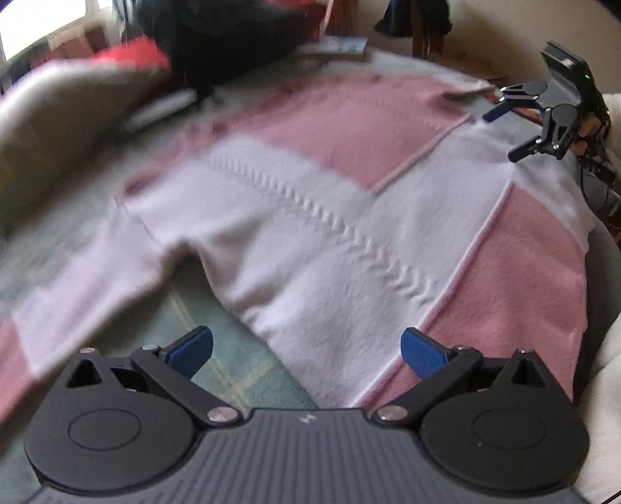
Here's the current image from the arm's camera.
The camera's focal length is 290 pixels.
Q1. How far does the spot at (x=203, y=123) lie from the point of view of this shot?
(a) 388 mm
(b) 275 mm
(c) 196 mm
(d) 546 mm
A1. (a)

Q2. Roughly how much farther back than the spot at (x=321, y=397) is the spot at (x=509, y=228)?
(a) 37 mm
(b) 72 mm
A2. (b)

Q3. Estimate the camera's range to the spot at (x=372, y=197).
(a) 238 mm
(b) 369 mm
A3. (a)

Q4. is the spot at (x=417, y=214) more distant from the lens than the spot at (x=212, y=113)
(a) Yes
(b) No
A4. (b)

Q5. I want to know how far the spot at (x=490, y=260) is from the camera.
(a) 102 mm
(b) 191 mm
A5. (b)

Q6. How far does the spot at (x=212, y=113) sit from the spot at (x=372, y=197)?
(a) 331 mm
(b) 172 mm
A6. (a)

